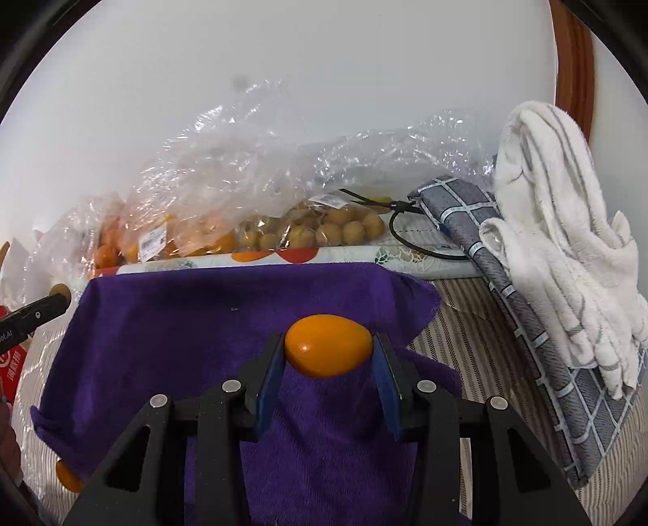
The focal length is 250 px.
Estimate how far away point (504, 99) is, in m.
0.23
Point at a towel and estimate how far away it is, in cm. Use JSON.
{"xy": [176, 333], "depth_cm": 19.0}
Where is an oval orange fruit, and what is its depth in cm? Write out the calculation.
Location: (325, 346)
Edges: (328, 314), (328, 377)
Size in the image = 377 - 314 = 63 px
Physical size: about 2.9 cm
Distance = focal length * physical size / size in the image = 250 * 2.9 / 63 = 11.5 cm
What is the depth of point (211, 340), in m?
0.18
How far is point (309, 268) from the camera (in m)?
0.19
